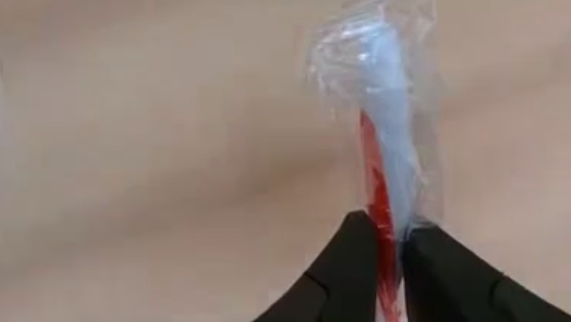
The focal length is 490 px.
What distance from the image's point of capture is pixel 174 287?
0.589 ft

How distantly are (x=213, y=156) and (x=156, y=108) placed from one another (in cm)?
2.6

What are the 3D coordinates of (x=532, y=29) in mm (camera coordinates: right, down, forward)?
(95, -51, 178)

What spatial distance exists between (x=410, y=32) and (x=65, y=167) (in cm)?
13.0

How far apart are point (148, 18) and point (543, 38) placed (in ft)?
0.480

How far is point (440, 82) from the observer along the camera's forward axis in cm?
17.8

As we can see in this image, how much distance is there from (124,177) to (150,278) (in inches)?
1.44

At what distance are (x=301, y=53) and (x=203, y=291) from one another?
0.302 ft

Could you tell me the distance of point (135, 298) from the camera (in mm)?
179

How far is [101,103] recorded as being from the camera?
0.576 ft

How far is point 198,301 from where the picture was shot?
0.180m

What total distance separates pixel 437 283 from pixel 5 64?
16.2 centimetres

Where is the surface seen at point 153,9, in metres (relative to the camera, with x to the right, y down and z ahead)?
(-0.045, -0.052, 0.174)

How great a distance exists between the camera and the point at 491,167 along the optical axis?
181 mm

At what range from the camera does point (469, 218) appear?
181 mm

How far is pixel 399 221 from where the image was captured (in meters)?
0.098

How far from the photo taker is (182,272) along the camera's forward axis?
0.588ft

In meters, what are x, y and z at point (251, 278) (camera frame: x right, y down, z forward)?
(-0.012, 0.043, 0.180)
